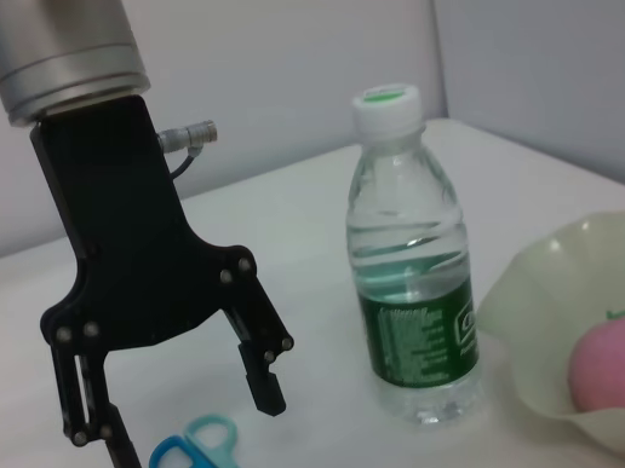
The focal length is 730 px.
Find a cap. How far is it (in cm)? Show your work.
Position in the image: (386, 111)
Opposite edges: (353, 118), (420, 106)
Apparent span = √((420 − 353)² + (118 − 106)²) = 68 px
Physical span ≈ 3.0 cm
Distance = focal length × physical span / apparent span = 730 × 3.0 / 68 = 32.2 cm
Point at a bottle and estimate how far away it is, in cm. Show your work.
Position in the image: (408, 246)
Opposite edges: (389, 85), (427, 424)
Apparent span = √((427 − 389)² + (424 − 85)²) = 341 px
Physical span ≈ 17.7 cm
Distance = focal length × physical span / apparent span = 730 × 17.7 / 341 = 37.9 cm
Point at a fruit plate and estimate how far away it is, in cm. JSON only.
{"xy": [605, 266], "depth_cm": 43.1}
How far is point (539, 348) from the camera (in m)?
0.383
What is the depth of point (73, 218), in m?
0.279
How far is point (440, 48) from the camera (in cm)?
80.2
